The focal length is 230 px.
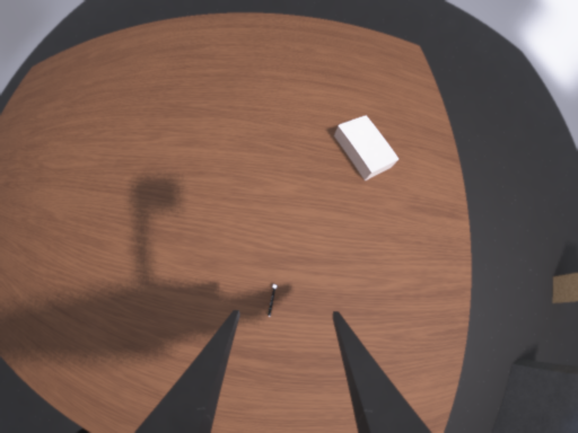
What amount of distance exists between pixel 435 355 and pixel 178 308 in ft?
0.839

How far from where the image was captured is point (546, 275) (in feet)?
2.975

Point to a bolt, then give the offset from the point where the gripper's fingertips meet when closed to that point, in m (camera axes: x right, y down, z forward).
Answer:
(271, 302), offset (-0.013, 0.009, 0.045)

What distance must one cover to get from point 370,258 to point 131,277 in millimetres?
227

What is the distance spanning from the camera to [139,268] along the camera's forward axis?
0.186 metres

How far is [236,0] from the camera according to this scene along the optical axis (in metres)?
1.412

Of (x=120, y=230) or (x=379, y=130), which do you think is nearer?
(x=120, y=230)

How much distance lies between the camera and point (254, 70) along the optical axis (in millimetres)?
260

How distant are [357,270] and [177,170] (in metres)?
0.198

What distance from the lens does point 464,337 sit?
0.606 feet

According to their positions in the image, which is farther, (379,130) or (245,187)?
(379,130)

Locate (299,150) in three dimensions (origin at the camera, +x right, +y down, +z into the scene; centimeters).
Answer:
(1.1, -6.6, 22.9)

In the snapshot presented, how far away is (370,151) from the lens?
213 mm

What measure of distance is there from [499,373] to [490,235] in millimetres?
838

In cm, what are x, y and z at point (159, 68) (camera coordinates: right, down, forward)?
(-18.9, -21.7, 25.8)

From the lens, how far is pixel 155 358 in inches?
6.48

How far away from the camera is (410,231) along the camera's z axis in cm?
21.4

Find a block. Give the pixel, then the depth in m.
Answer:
(365,147), 0.214 m

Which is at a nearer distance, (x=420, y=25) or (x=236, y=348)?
(x=236, y=348)
